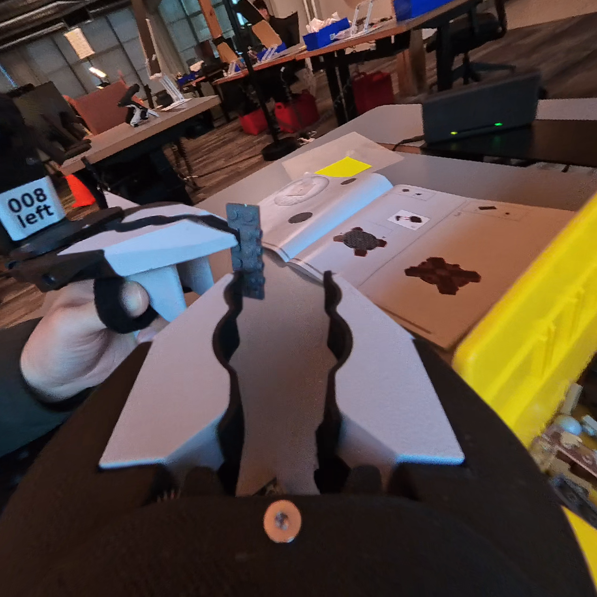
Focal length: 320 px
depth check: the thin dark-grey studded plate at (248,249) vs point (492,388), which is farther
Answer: The thin dark-grey studded plate at (248,249).
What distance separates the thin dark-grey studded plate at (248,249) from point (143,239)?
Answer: 5.1 centimetres.
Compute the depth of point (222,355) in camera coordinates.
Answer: 9.5 centimetres.
